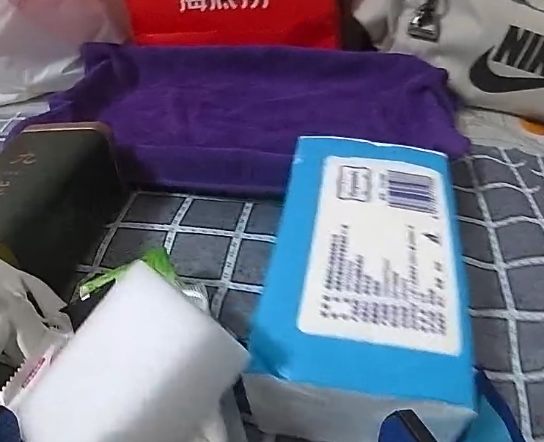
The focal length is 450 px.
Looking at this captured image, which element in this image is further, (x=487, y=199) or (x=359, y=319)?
(x=487, y=199)

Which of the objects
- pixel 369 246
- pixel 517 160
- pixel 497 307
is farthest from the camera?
pixel 517 160

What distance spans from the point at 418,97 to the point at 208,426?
1.065ft

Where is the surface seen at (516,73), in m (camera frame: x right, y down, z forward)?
(0.246, -0.152, 0.386)

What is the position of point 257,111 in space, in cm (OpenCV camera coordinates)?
(-1.1, -10.0, 40.2)

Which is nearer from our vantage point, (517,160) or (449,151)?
(449,151)

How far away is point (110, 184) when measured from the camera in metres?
0.291

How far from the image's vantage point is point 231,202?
31.0cm

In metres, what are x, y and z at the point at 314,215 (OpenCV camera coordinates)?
(0.020, -0.003, 0.212)

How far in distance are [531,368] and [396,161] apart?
0.134 meters

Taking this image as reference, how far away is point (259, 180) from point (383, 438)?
209 millimetres

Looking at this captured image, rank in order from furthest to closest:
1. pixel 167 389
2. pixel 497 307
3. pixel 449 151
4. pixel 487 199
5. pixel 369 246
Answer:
1. pixel 487 199
2. pixel 449 151
3. pixel 497 307
4. pixel 369 246
5. pixel 167 389

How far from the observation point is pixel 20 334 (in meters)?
0.177

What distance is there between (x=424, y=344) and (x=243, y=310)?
0.110 m

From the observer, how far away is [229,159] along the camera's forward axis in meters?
0.291

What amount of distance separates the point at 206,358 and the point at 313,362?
42 mm

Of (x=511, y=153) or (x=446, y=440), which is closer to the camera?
(x=446, y=440)

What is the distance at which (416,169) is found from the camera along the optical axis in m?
0.235

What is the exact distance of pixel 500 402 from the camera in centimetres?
19.3

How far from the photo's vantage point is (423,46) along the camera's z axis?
16.12 inches

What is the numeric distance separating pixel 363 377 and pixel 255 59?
0.374 m

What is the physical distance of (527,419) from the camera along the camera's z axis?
18.4cm

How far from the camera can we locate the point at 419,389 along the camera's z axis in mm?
145
